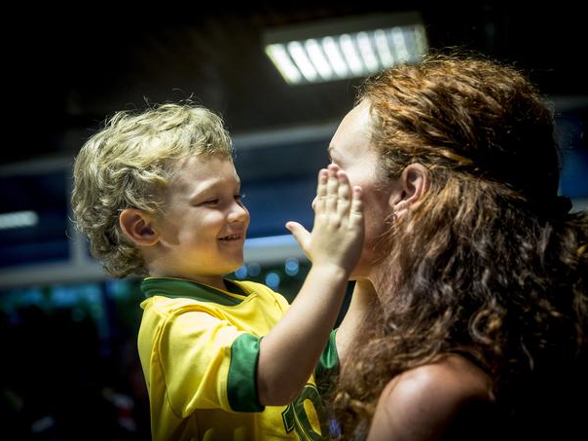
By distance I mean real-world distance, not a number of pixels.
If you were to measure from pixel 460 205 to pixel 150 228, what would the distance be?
0.71 m

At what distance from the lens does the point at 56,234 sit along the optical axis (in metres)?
5.49

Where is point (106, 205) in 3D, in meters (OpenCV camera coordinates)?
(-0.45, -0.04, 1.34)

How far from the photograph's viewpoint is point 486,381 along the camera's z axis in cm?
91

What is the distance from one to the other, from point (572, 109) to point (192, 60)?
2.92 m

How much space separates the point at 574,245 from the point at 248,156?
13.5 feet

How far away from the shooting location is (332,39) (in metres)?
3.23

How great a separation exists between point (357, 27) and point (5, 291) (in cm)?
428

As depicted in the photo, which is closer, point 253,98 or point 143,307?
point 143,307

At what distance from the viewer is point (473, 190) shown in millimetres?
1056

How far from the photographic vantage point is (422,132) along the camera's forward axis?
1.12 m

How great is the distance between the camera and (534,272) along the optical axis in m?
1.00

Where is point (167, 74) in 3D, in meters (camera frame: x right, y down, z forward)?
(-0.85, -0.98, 3.72)

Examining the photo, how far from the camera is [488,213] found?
104 cm

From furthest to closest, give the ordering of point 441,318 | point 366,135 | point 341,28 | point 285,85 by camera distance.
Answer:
point 285,85 → point 341,28 → point 366,135 → point 441,318

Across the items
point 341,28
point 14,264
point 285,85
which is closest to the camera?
point 341,28

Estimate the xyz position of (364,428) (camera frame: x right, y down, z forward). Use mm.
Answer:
(131, 385, 1017)

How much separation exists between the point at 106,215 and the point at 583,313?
1063mm

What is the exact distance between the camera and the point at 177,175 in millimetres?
1276

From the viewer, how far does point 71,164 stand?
16.3 ft

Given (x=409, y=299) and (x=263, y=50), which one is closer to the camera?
(x=409, y=299)

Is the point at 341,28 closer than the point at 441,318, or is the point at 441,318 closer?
the point at 441,318

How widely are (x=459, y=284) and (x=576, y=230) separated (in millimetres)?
279
